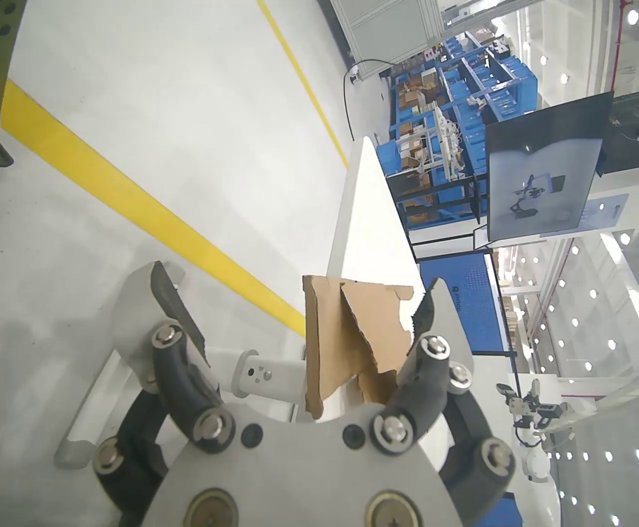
Please tell me the depth of pixel (183, 334) as seen from the camera. A rough figure will do.
I'd say 78 mm.

Estimate the distance that separates pixel (183, 334) and pixel (454, 212). A rough figure will do.
Straight line: 3519 mm.

how far is pixel (465, 165) from pixel (136, 71) in real life
A rough figure will do.
I'd say 3301 mm.

If you stretched a string from pixel (299, 352) straight to pixel (261, 295), how long would it be? A rough figure will do.
Around 363 mm.

From the camera, how far is pixel (465, 165)? A rough figure will do.
About 2790 mm.

